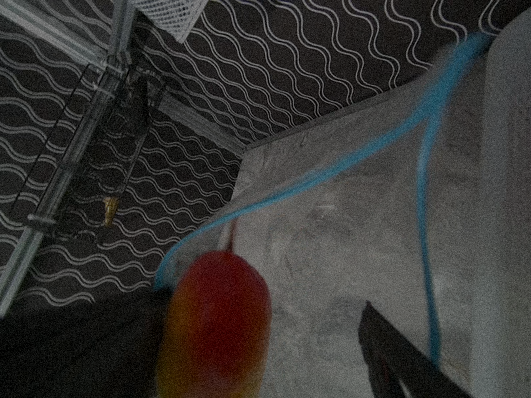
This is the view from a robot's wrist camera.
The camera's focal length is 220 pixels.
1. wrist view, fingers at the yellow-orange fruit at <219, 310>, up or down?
up
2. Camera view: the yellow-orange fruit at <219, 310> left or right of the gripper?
left
